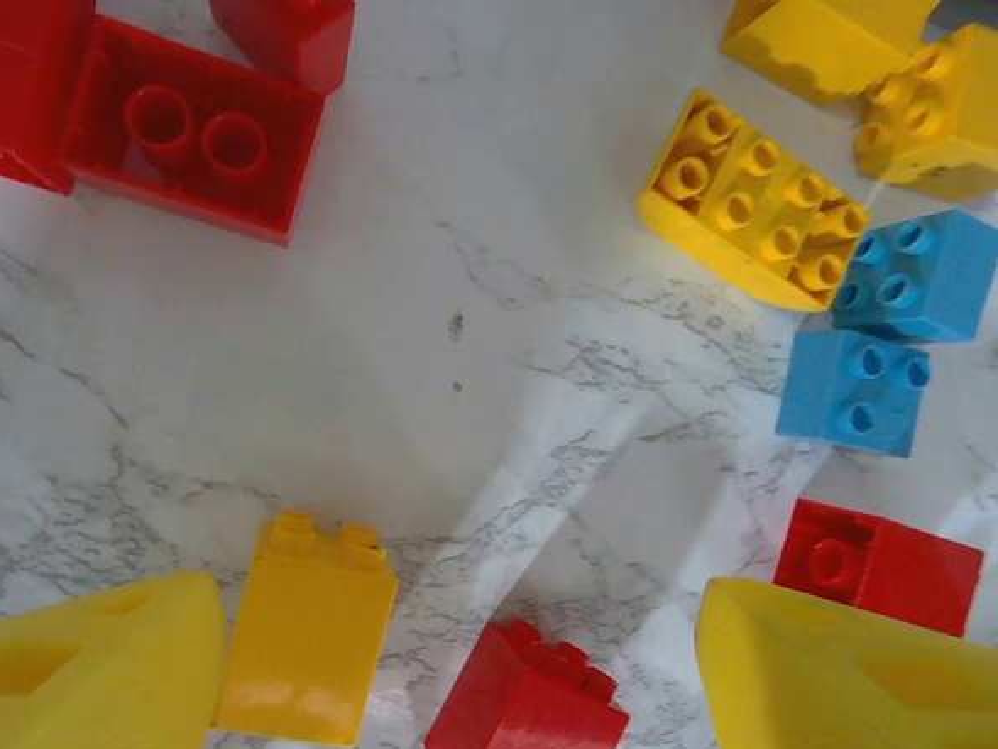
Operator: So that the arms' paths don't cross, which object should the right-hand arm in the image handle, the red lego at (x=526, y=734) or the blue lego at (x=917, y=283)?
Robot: The blue lego
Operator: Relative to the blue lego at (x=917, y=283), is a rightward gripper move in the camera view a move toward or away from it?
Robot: Toward
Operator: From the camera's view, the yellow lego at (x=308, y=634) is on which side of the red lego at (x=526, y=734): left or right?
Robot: Left
